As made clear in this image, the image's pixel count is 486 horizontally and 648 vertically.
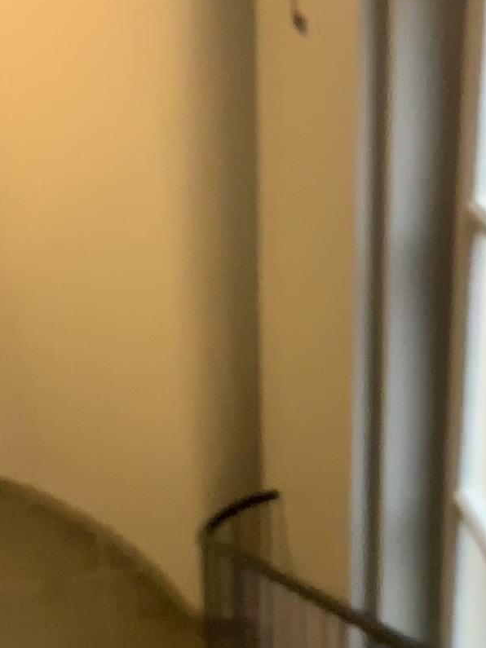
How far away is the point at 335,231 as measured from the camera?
13.0 ft

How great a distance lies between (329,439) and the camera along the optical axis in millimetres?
4296

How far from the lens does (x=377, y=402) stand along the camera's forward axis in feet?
11.8

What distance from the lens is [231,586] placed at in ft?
15.9

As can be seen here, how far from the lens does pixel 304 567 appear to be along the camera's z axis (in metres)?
4.60

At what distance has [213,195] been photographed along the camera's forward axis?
4.89 meters

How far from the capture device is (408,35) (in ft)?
10.4

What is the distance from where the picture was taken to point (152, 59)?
4.93m
